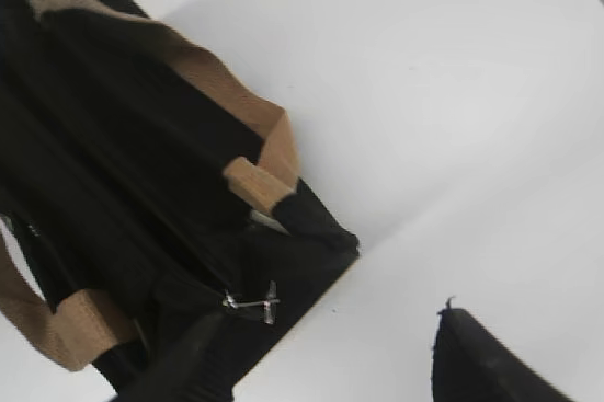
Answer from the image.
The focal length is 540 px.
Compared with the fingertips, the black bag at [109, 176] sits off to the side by 14 centimeters left.
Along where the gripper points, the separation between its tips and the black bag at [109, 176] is 23 centimeters.
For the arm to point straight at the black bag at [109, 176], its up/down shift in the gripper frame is 3 centimeters down.
